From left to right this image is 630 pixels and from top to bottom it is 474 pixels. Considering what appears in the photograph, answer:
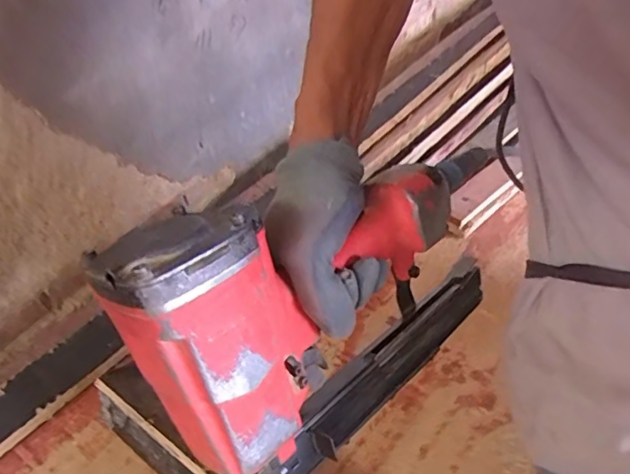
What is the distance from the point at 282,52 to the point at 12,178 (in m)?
0.464

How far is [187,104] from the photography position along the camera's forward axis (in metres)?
0.766

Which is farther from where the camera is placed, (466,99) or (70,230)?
(466,99)

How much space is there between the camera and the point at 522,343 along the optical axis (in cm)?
39.6

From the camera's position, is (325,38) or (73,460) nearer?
(325,38)

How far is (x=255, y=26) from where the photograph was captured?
83.0 cm

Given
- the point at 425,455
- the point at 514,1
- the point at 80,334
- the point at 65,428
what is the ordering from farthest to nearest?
the point at 80,334
the point at 65,428
the point at 425,455
the point at 514,1

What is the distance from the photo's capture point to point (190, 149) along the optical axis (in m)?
0.793

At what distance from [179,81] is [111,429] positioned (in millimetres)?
457

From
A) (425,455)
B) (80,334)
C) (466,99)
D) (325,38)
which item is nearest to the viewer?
(325,38)

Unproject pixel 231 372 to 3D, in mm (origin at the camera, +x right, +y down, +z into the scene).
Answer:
(-44, 72, 273)

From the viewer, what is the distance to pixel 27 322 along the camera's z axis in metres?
0.684

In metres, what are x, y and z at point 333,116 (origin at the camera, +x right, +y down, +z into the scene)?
(0.012, -0.076, 0.365)

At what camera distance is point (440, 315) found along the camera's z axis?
0.478 meters

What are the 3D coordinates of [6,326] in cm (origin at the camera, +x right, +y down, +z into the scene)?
(-38.5, 11.5, 65.7)

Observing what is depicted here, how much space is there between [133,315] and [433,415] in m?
0.365

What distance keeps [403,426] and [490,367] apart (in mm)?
117

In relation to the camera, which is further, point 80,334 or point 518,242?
point 518,242

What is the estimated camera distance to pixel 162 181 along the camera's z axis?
77.2 centimetres

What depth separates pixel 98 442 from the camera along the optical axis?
1.668ft

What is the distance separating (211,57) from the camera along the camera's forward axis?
0.778 metres

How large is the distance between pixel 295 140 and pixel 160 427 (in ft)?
0.914

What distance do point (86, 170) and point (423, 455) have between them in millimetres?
512
